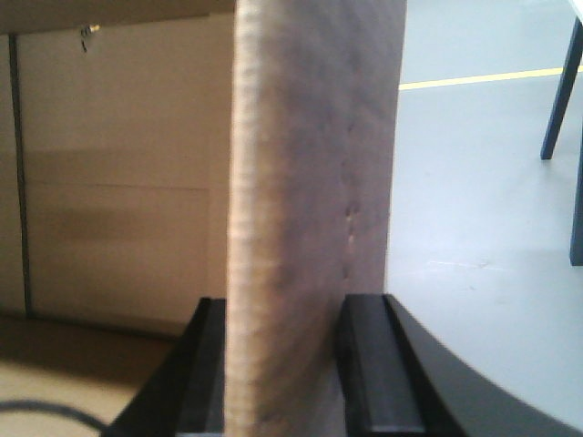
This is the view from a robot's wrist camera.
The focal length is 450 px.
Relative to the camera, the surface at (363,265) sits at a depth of 151 mm.
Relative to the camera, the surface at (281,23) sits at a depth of 76 mm.
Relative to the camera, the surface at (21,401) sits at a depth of 294 mm.
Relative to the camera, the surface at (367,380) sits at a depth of 80 mm.
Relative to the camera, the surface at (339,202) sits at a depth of 117 mm.
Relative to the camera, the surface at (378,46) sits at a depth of 156 mm.
